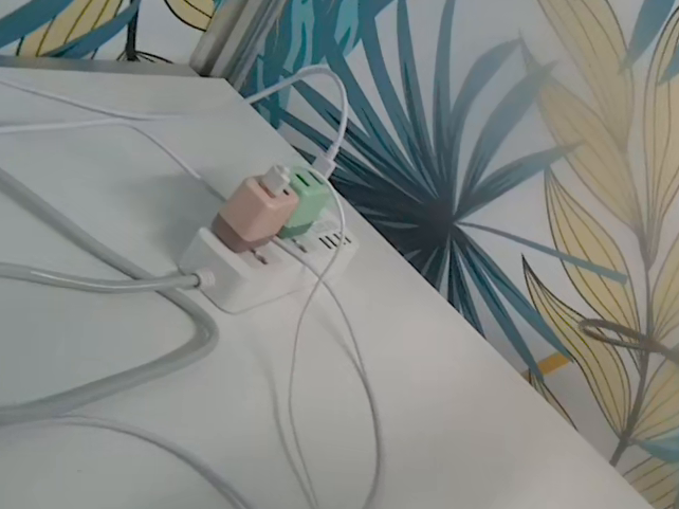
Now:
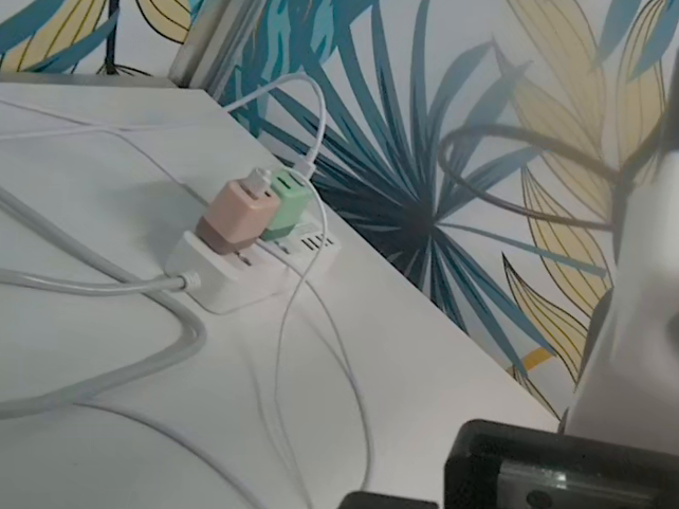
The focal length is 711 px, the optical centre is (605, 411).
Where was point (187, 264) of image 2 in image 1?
[202, 261]
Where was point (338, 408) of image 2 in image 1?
[351, 414]
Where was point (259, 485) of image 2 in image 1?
[268, 494]
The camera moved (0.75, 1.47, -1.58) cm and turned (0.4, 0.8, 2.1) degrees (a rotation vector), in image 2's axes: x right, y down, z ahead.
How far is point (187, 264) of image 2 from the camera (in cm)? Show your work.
Match in image 1: (202, 261)
Lens distortion: small, but non-square pixels can throw off triangulation
Estimated depth ≈ 50.4 cm
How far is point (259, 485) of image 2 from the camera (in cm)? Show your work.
Match in image 1: (268, 494)
Lens distortion: small
Corrected for the turn = (268, 494) rotated by (-0.4, -0.8, -2.1) degrees = (259, 512)
Shift in y = 512 - 485 = 27 px
Pixels from centre = 512 - 411 = 101 px
Depth = (focal length * move down - pixels from centre * move ahead) / shift = (711 * 1.47 - 101 * (-1.58)) / 27 = (1045.17 - (-159.58)) / 27 = 1204.75 / 27 = 44.6 cm
